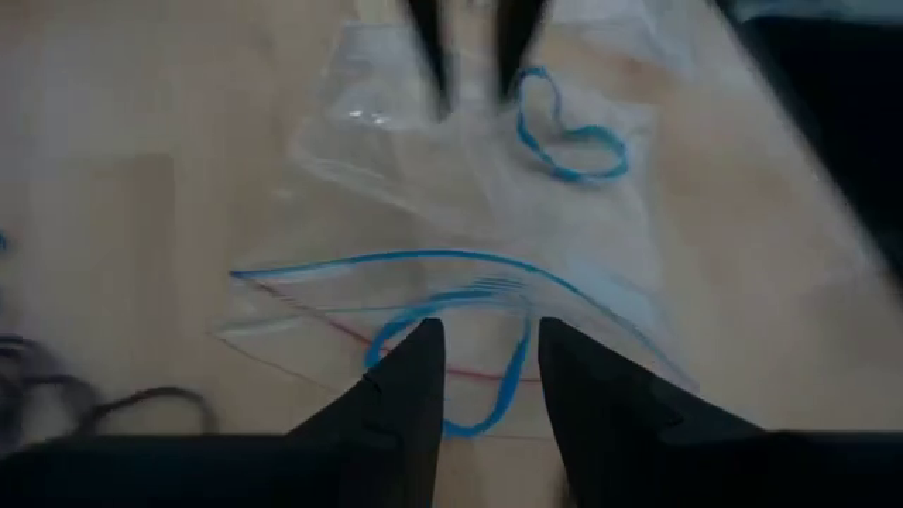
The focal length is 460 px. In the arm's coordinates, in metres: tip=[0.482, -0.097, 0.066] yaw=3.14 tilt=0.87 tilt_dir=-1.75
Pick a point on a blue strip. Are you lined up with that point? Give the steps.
Blue strip: pixel (590, 133)
Going straight down, the gripper lands at: (449, 392)
Gap right in the image ~ 0.071 m
Gap up in the image ~ 0.131 m
Image right, in the arm's axes = (cos(yaw), sin(yaw)) = (cos(3.14), sin(3.14)) = (-1.000, 0.002)
Image up, in the arm's axes = (-sin(yaw), cos(yaw)) = (-0.002, -1.000)
Move = gap right * image right + gap up * image up = 0.071 * (-1.000, 0.002) + 0.131 * (-0.002, -1.000) = (-0.071, -0.131) m
Goal = tip + move = (0.482, -0.097) + (-0.071, -0.131) = (0.411, -0.228) m
Distance to move = sqrt((-0.071)**2 + (-0.131)**2) = 0.149 m
Lined up (within 0.02 m)? 0.149 >= 0.02, so no
